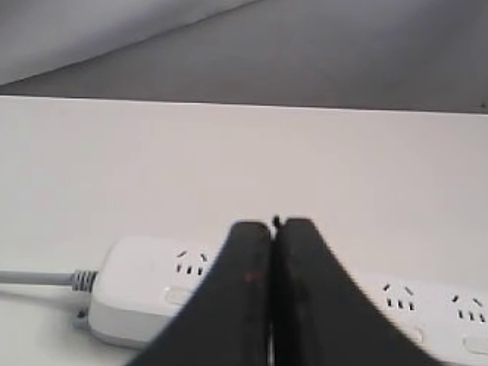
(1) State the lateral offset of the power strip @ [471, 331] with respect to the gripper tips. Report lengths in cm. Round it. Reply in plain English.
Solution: Around 11 cm right.
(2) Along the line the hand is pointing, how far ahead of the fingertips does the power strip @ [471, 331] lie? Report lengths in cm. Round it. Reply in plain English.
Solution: Something like 24 cm.
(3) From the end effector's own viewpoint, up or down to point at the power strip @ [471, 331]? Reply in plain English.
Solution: Down, as the camera sees it.
